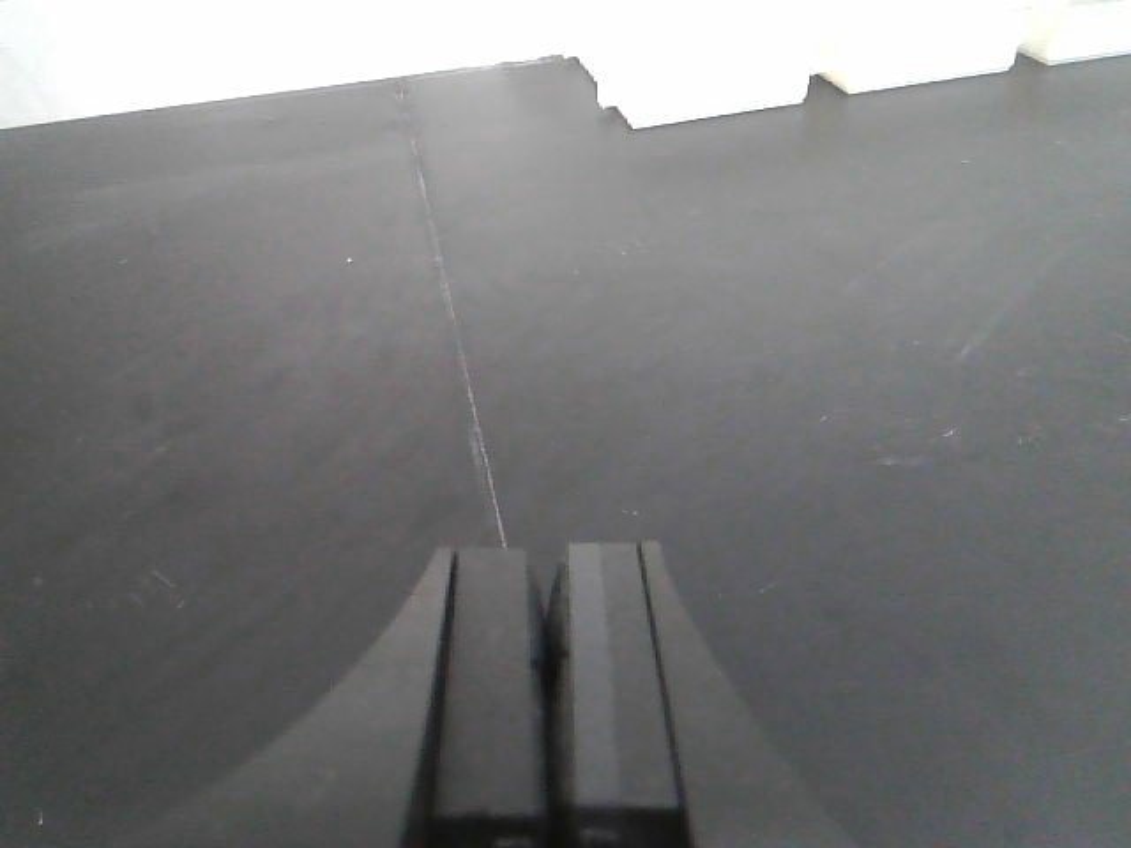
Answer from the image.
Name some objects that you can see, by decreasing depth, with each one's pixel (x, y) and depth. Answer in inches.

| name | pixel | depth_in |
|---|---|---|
| white box | [866, 45] | 24.1 |
| white box | [686, 62] | 22.9 |

